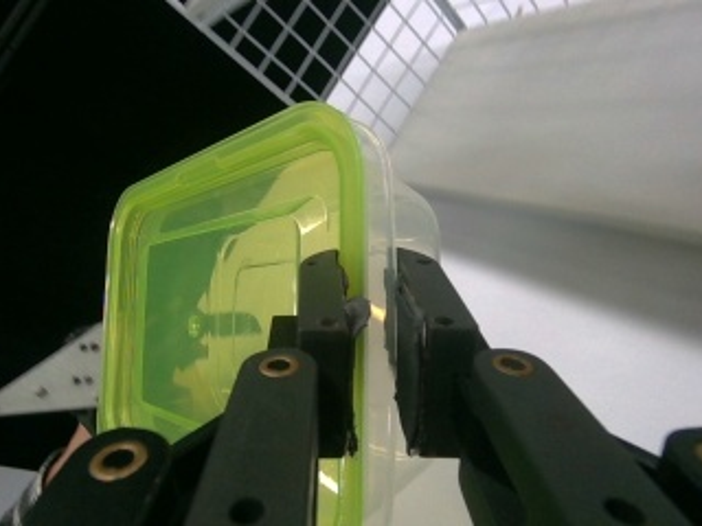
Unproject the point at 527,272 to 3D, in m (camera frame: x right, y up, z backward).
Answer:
(0.098, -0.006, -0.273)

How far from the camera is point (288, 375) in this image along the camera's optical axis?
0.228ft

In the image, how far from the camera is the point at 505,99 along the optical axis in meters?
0.33

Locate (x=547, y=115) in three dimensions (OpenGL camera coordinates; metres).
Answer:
(0.119, 0.090, -0.296)

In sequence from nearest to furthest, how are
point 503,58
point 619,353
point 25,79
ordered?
point 619,353 → point 503,58 → point 25,79

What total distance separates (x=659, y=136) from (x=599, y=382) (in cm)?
12.2

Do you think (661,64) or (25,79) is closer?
(661,64)

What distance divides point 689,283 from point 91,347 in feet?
1.08

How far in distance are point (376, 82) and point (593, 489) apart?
49.5 centimetres

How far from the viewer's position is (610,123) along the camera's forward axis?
26.1 centimetres

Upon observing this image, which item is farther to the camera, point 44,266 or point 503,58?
point 44,266

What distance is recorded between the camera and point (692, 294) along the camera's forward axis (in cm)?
21.1

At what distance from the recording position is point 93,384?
28.9 cm

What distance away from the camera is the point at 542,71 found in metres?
0.32

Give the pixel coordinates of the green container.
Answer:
[222, 272]

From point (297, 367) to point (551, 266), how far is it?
0.23 meters

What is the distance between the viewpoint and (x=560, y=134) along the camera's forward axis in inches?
11.07

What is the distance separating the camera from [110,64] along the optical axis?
1.00m
